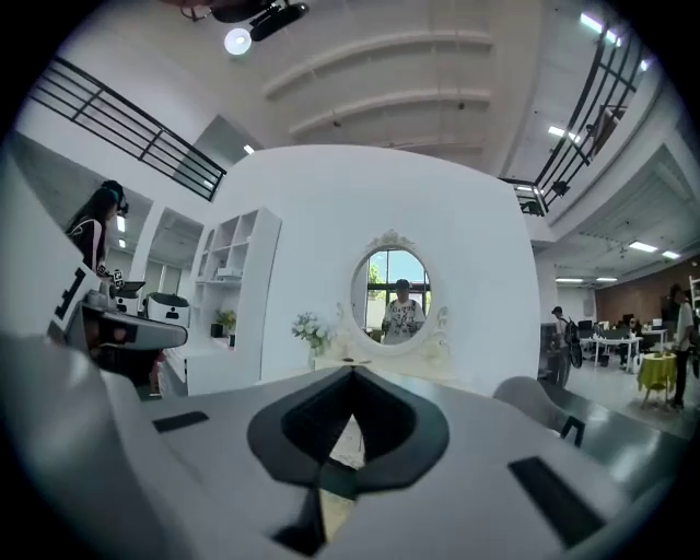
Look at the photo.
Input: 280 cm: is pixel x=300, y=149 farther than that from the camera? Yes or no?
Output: No.
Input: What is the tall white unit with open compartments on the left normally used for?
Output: It is normally used for storing or displaying things on its shelves.
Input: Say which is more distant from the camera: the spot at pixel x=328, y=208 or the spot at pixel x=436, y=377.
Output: The spot at pixel x=328, y=208.
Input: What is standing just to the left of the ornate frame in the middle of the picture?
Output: A vase of pale flowers.
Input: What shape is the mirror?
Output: The mirror is oval.
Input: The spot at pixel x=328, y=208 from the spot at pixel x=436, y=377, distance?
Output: 125 cm.
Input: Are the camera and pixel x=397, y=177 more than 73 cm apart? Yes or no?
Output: Yes.
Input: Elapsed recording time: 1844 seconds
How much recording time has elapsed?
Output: 1844 seconds
